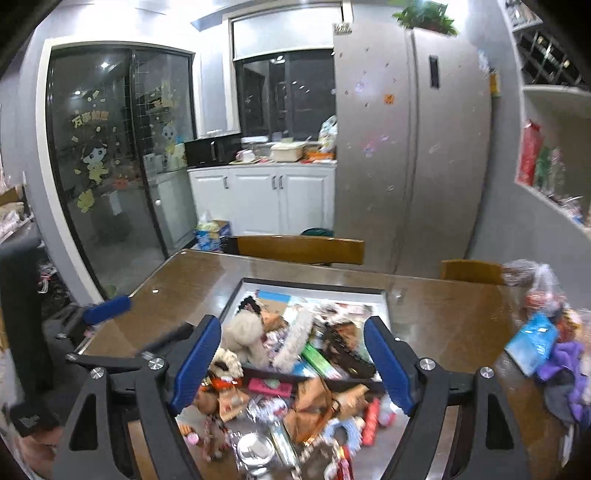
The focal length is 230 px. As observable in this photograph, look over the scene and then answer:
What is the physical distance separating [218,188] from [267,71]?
1227mm

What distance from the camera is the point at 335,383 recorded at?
0.922 feet

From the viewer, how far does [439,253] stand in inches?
47.79

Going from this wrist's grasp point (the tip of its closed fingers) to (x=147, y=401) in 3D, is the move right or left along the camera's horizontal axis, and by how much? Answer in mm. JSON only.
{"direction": "left", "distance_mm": 49}

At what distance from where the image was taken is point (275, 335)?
14.03 inches

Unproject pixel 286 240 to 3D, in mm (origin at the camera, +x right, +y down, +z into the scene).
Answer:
(-15, -44, 693)

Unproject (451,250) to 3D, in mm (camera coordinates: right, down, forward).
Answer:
(1011, -27, 1175)

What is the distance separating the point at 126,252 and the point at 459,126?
2396 mm

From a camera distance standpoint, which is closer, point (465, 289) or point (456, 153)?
point (465, 289)

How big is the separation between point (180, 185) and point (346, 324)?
2195 millimetres

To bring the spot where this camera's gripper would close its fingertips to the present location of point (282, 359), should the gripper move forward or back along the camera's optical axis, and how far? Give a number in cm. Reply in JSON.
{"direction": "forward", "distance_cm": 18.7}

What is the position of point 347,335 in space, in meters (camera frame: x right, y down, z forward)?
(0.092, 0.134, 0.354)

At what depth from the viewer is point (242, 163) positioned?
175.8 centimetres

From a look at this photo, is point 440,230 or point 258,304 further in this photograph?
point 440,230

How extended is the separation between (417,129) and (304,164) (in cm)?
88.7

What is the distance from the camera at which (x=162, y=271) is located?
1.959ft

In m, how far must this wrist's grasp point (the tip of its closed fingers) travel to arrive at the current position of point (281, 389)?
0.24

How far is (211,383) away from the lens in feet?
0.96

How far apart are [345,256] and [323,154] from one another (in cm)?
127.0

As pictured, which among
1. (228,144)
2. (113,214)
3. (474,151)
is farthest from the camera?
(228,144)

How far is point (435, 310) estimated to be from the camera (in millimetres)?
423

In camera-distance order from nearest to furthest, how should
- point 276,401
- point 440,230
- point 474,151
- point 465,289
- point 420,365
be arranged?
point 420,365 → point 276,401 → point 465,289 → point 474,151 → point 440,230

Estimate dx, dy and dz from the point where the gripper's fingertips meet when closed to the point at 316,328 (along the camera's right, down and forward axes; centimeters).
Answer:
(4.5, 9.8, 26.9)

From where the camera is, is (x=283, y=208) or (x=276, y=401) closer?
(x=276, y=401)

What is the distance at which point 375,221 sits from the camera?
4.107 feet

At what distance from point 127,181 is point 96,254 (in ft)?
1.98

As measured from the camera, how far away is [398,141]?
971 millimetres
